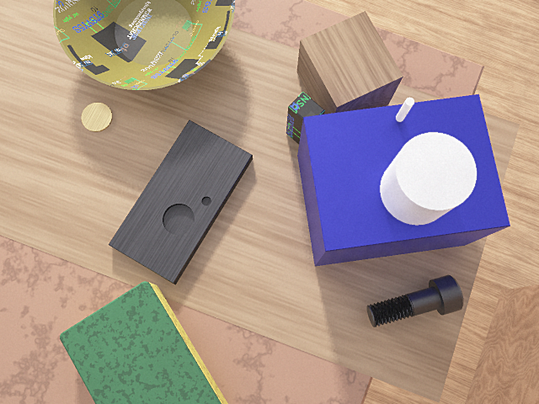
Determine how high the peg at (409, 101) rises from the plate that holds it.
2.5 cm
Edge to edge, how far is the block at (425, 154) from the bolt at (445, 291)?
1.9 cm
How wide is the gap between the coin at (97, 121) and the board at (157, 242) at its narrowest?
5.3 cm
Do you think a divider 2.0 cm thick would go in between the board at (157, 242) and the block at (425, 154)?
yep
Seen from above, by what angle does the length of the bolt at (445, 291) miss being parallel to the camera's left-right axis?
16°
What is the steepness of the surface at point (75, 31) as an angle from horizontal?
46°
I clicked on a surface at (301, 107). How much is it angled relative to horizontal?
0°
